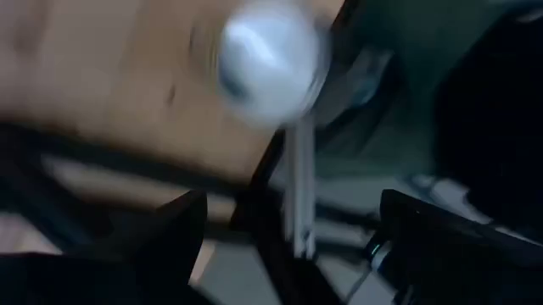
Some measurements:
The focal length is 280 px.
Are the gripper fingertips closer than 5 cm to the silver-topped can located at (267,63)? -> no
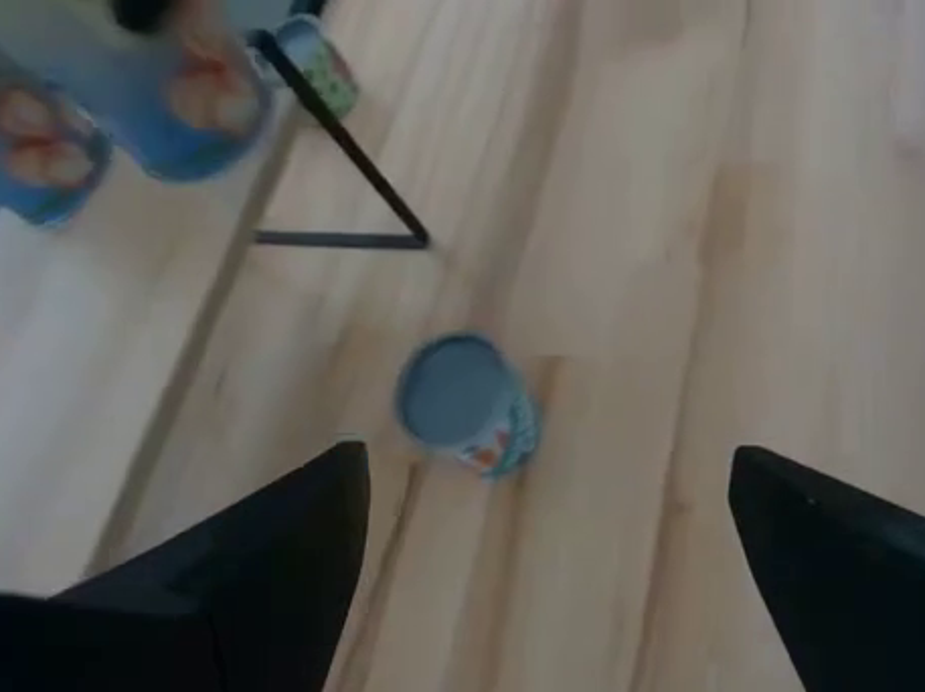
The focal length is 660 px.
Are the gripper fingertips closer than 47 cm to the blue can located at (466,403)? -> yes
